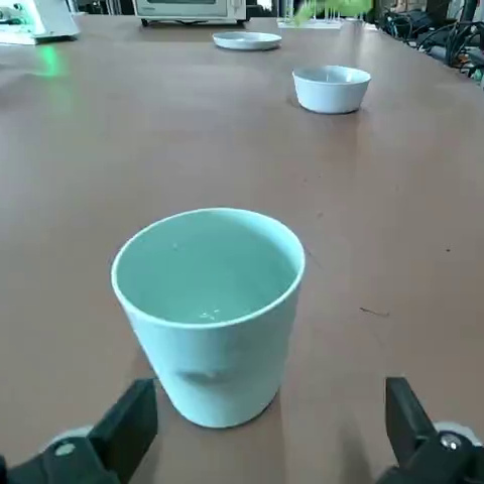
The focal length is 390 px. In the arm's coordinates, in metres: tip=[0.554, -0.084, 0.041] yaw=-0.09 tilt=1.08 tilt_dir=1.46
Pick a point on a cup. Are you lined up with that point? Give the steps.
Cup: at (206, 281)
Going straight down, the gripper lands at: (274, 380)
Error right in the picture ≈ -0.039 m
Error up in the picture ≈ 0.062 m
Picture right, in the arm's axes = (cos(yaw), sin(yaw)) = (cos(-0.09), sin(-0.09)) = (0.996, -0.090)
Picture up, in the arm's axes = (-sin(yaw), cos(yaw)) = (0.090, 0.996)
Move = error right × picture right + error up × picture up = -0.039 × (0.996, -0.090) + 0.062 × (0.090, 0.996) = (-0.033, 0.065) m
Goal = tip + move = (0.554, -0.084) + (-0.033, 0.065) = (0.521, -0.019) m
Distance to move = √((-0.033)² + 0.065²) = 0.073 m
Lined up (within 0.02 m)? 0.073 ≥ 0.02, so no
